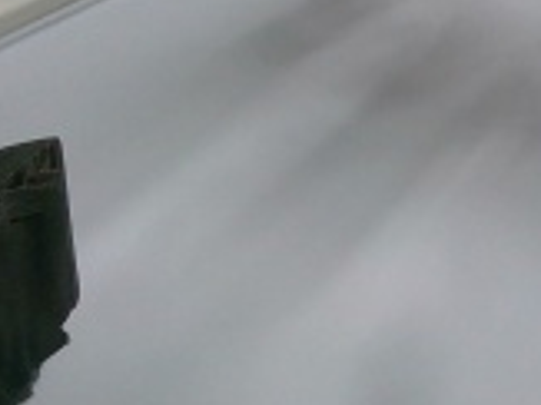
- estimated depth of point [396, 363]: 218 millimeters
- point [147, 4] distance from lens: 310 millimeters
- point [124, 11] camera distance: 304 millimeters
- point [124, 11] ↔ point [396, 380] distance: 188 millimeters
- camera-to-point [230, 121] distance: 273 millimeters
